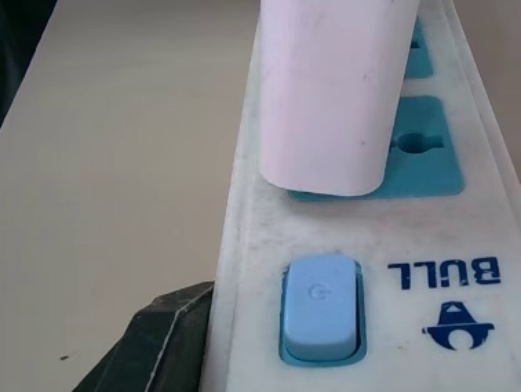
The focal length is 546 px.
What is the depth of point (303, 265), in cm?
8.5
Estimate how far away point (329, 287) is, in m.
0.082
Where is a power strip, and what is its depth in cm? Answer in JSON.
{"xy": [386, 334], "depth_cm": 7.9}
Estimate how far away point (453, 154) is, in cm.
10.4
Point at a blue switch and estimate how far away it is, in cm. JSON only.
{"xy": [318, 308], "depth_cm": 7.9}
